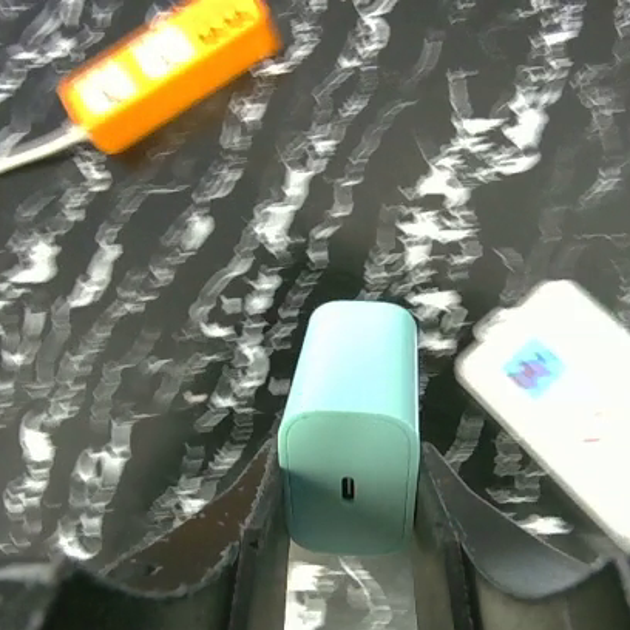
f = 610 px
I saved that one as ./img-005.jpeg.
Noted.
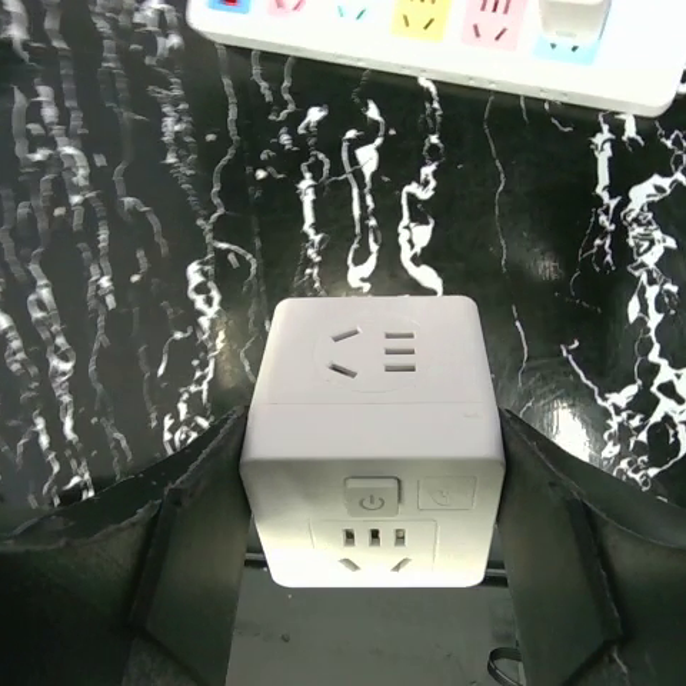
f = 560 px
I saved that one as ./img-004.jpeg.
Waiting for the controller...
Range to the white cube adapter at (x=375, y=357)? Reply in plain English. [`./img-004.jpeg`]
The depth of the white cube adapter at (x=375, y=357) is 142 mm.
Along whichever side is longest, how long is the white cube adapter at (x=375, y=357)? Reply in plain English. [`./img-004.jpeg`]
The span of the white cube adapter at (x=375, y=357) along its longest direction is 80 mm.
